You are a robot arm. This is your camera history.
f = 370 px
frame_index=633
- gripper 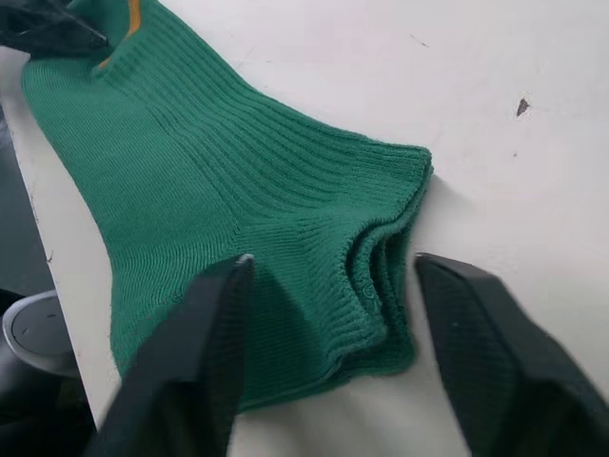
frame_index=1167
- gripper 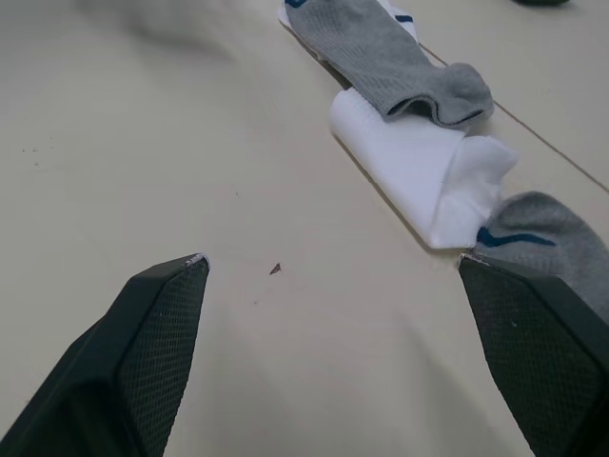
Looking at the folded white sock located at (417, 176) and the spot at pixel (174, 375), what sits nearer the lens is the spot at pixel (174, 375).
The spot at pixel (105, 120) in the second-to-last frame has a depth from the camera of 6.0 in.
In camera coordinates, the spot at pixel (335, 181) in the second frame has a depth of 8.0 in.
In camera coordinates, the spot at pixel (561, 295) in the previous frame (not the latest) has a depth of 3.4 in.
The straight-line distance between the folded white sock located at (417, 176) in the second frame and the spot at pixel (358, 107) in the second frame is 2.4 in.
